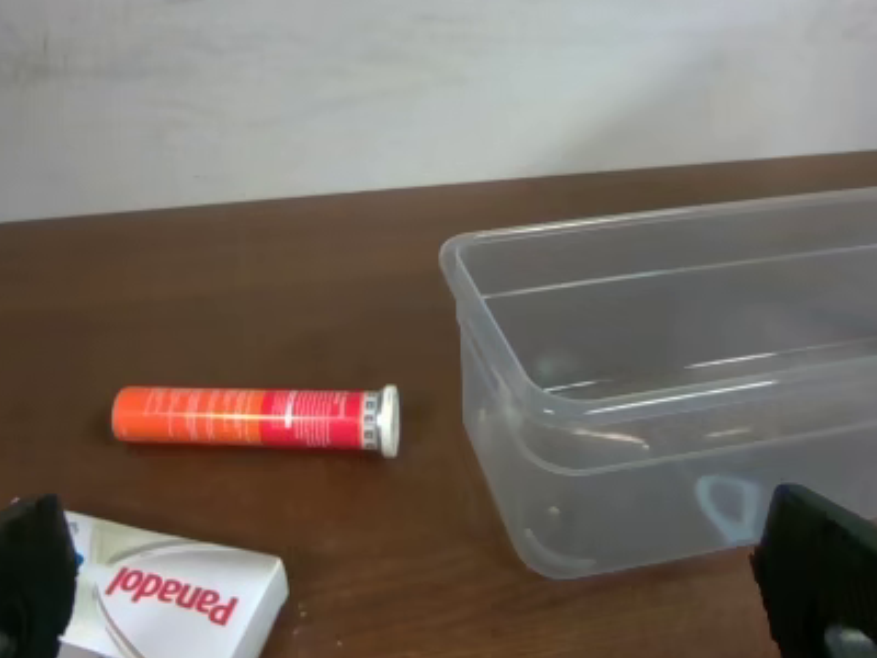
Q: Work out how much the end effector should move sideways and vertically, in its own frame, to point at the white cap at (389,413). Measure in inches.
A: 0.6 left, 5.2 down
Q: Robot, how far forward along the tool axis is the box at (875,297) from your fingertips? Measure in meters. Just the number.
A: 0.294
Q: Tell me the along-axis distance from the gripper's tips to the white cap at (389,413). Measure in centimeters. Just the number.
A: 20.2
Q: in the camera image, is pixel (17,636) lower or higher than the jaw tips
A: lower
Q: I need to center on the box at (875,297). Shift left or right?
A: right
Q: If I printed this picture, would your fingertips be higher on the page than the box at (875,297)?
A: no
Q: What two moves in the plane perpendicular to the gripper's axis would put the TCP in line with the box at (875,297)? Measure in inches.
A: 10.4 right, 4.7 down
